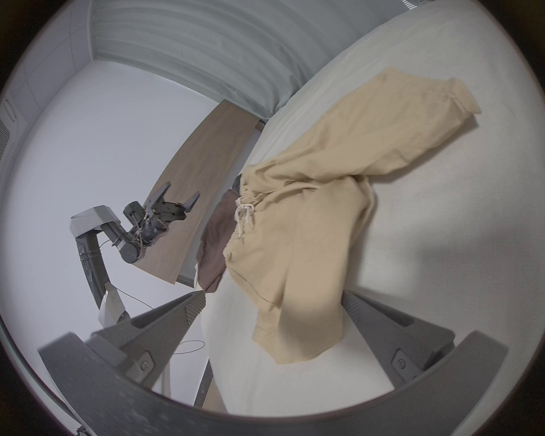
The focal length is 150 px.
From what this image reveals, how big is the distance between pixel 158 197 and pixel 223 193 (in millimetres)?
753

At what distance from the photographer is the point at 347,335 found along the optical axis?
8.5 cm

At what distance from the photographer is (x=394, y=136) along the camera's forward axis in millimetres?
91

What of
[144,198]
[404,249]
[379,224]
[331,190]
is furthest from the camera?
[144,198]

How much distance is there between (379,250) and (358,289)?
0.115 feet

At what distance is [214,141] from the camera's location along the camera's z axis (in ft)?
3.292

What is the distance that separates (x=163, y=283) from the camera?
2.414 ft

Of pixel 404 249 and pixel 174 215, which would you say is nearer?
pixel 404 249

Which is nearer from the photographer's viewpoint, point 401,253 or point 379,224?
point 401,253

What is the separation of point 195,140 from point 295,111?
0.778 m

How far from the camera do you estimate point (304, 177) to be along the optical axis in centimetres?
19.6

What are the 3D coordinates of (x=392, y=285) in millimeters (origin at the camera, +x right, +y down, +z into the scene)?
(84, 46, 80)

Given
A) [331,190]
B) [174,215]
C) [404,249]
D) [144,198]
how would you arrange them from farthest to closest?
[144,198] → [174,215] → [331,190] → [404,249]

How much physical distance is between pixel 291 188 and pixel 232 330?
0.885 feet

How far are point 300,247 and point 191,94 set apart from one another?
166.9 centimetres

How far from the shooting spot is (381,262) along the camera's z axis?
0.094 meters

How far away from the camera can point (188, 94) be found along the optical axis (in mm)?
997

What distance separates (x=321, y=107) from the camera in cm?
32.5

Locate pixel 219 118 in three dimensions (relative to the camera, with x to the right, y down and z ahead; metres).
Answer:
(-0.435, -0.833, 1.044)

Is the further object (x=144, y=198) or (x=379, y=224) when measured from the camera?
(x=144, y=198)

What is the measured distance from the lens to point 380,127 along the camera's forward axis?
13.5cm

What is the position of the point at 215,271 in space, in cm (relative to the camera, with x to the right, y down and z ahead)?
(-16.9, 15.9, 41.0)

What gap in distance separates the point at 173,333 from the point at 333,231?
4.73 inches
